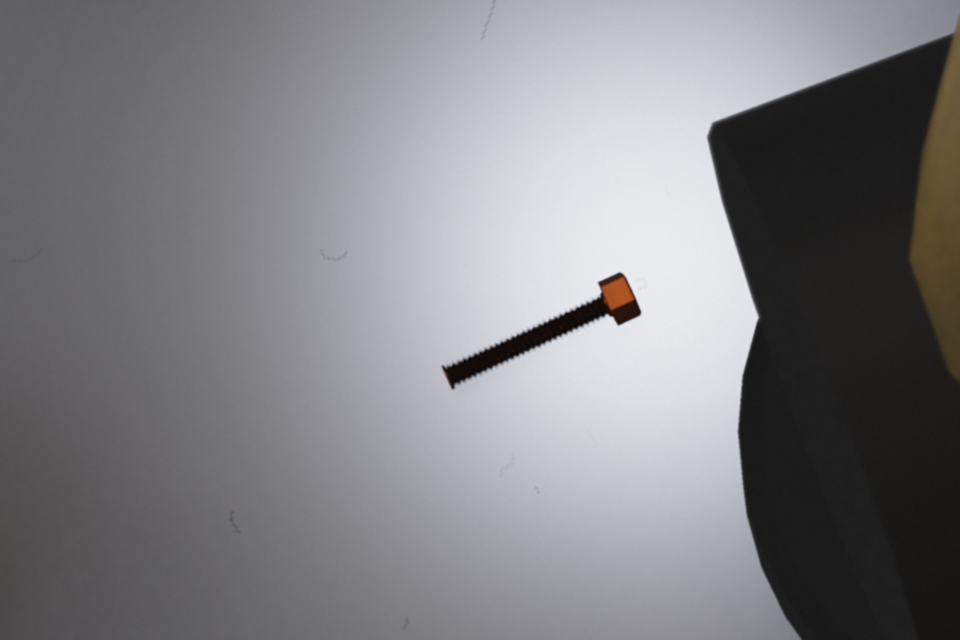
the bolt seen at (608, 302) distance from viewpoint = 19 inches
point (600, 539) camera range = 19 inches
far object point (408, 421) vs point (935, 188) = point (408, 421)
point (953, 353) camera depth = 12 inches
camera depth of point (864, 56) = 19 inches
